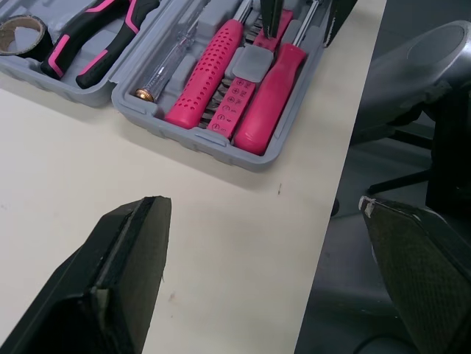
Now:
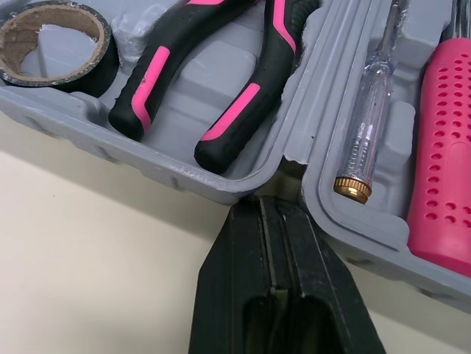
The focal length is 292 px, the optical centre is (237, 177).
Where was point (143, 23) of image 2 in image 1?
[60, 24]
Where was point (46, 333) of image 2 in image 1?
[14, 155]
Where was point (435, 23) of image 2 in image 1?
[221, 12]
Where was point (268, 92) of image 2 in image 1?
[112, 53]
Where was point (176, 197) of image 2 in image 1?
[73, 105]
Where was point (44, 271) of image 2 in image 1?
[14, 133]
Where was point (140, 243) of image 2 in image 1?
[55, 123]
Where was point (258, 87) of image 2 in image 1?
[106, 51]
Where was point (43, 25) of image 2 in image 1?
[17, 27]
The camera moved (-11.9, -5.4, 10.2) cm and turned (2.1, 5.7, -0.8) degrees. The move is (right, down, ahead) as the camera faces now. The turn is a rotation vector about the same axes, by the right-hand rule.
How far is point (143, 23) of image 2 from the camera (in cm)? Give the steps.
In image 1: (60, 24)
Lens distortion: small
With the camera's turn undone = (60, 24) rotated by (-2.1, -5.7, 0.8) degrees = (24, 25)
Shift in x = 24 - 143 = -119 px
Pixels from centre = 24 - 237 = -213 px
Depth = (focal length * move right - pixels from centre * move ahead) / shift = (292 * (-11.9) - (-213) * 10.2) / (-119) = (-3474.8 - (-2172.6)) / (-119) = -1302.2 / (-119) = 10.9 cm
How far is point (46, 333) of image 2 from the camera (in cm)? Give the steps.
In image 1: (14, 155)
Lens distortion: small
With the camera's turn undone = (14, 155) rotated by (-2.1, -5.7, 0.8) degrees = (-35, 161)
Shift in y = 161 - 333 = -172 px
Pixels from centre = 161 - 177 = -16 px
Depth = (focal length * move down - pixels from centre * move ahead) / shift = (292 * (-5.4) - (-16) * 10.2) / (-172) = (-1576.8 - (-163.2)) / (-172) = -1413.6 / (-172) = 8.2 cm
